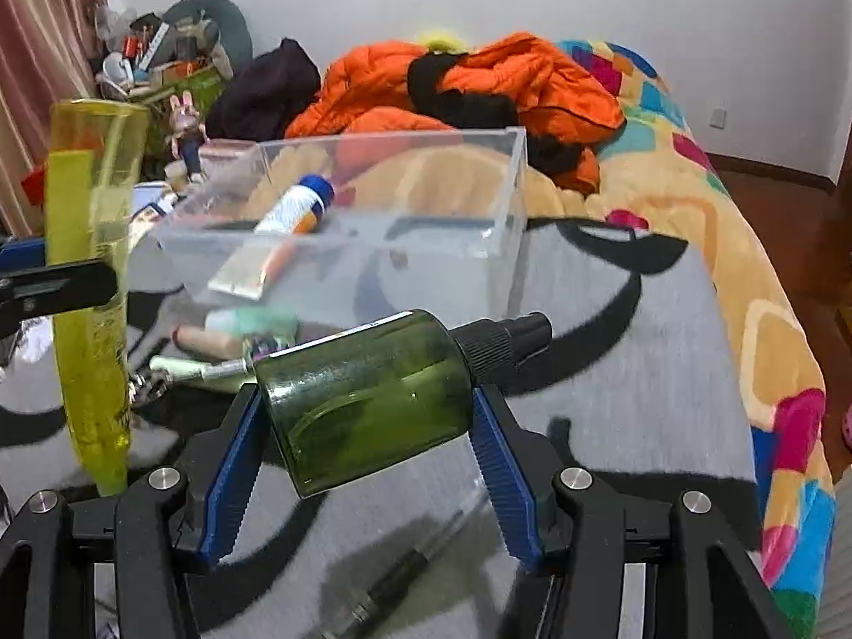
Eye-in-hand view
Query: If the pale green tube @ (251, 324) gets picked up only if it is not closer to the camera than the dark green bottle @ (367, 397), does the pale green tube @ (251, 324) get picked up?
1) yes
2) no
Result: 1
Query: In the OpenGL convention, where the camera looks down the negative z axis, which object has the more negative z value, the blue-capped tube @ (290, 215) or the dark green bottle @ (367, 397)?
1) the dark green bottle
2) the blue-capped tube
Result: 2
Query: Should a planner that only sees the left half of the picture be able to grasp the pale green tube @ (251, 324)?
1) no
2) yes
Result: 2
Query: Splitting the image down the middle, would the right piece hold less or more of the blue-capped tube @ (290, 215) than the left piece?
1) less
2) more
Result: 1
